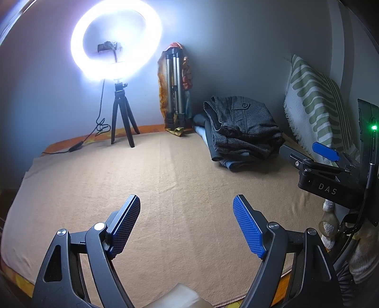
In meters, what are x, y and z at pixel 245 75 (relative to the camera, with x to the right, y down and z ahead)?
(0.247, -0.348, 0.509)

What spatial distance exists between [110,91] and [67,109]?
0.219 m

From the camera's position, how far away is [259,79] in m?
0.526

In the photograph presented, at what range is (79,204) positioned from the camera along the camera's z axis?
0.253 metres

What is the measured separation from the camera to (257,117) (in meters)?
0.385

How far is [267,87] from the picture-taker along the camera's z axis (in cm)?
55.2

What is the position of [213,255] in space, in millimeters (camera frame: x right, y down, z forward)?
(43, 162, 196)

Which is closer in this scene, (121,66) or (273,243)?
(273,243)

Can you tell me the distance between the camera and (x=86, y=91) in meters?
0.408

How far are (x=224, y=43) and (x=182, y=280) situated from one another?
69.0cm

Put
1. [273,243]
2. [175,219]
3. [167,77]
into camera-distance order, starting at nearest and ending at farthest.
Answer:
1. [273,243]
2. [175,219]
3. [167,77]

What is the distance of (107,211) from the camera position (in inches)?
9.90

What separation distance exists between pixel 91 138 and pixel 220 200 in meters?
0.519

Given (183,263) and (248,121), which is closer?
(183,263)

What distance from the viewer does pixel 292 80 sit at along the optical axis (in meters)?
0.486

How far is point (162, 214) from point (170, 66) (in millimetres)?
438

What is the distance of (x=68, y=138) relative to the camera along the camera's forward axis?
496mm
